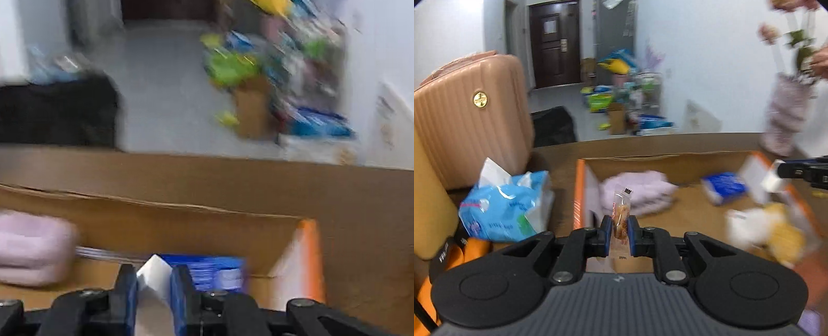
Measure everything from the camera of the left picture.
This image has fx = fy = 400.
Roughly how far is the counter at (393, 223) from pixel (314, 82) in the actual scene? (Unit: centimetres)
159.3 cm
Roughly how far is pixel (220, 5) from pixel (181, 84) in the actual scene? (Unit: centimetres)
163.0 cm
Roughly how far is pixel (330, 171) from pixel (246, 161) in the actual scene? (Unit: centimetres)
10.7 cm
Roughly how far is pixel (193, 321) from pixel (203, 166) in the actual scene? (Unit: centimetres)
39.7 cm
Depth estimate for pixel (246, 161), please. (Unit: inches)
19.6 in
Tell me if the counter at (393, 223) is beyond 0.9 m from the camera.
no
